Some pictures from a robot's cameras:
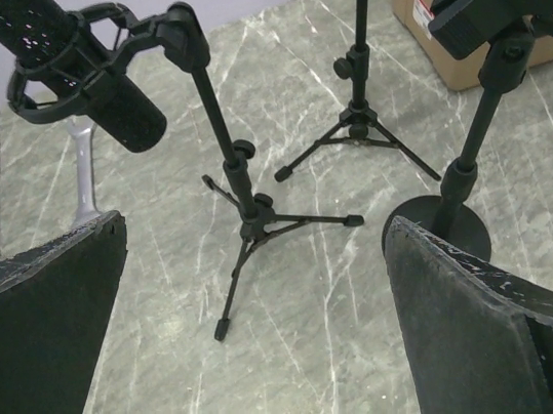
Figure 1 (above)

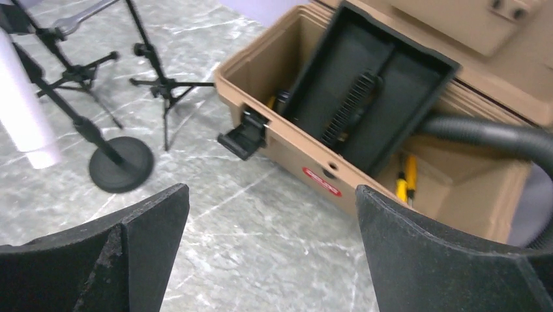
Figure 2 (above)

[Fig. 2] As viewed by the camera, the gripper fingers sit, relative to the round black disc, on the right.
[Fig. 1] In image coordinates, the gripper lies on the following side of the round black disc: left.
